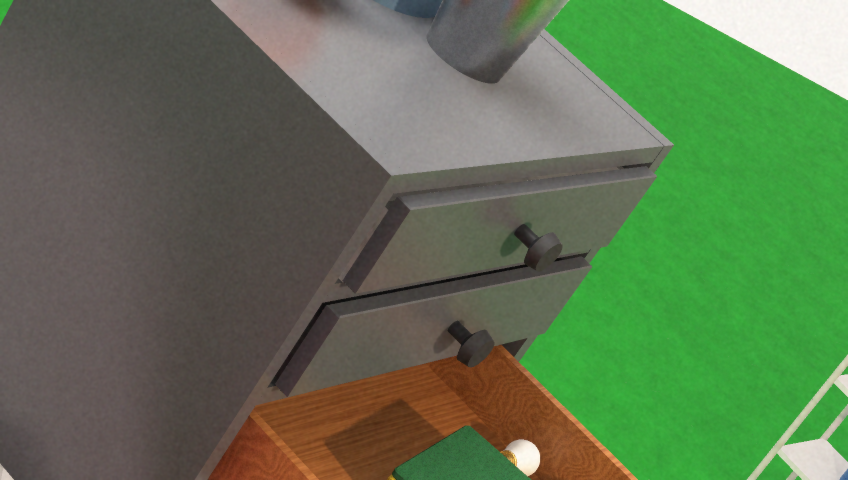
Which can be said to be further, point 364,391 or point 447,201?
point 364,391

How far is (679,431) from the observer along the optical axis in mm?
3976

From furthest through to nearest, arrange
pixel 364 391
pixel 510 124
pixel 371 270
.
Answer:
pixel 364 391 > pixel 510 124 > pixel 371 270

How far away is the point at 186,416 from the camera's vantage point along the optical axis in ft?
4.154

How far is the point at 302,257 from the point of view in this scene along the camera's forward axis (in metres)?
1.205

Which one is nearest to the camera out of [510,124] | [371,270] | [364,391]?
[371,270]

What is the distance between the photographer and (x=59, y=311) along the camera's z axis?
1.318 m

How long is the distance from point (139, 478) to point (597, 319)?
9.652ft

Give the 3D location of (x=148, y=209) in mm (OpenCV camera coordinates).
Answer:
(-171, -19, 1268)

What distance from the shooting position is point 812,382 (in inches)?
177.87

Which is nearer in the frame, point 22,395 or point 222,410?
point 222,410

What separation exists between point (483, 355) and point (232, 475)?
7.52 inches

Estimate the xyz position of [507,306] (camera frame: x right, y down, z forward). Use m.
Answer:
(0.058, 0.046, 1.411)

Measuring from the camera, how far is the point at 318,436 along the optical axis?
1.395 meters

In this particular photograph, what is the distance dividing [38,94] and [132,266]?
132 mm

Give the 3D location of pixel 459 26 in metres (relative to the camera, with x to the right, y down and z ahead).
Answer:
(0.023, -0.140, 1.339)

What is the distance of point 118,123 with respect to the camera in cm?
127.6

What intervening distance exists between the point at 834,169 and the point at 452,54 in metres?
4.631

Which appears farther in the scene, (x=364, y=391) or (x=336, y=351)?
(x=364, y=391)

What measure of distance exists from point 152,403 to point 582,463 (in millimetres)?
358

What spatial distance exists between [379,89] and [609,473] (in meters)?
0.378

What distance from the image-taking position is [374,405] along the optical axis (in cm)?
146.7

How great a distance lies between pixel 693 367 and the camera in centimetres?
424.7
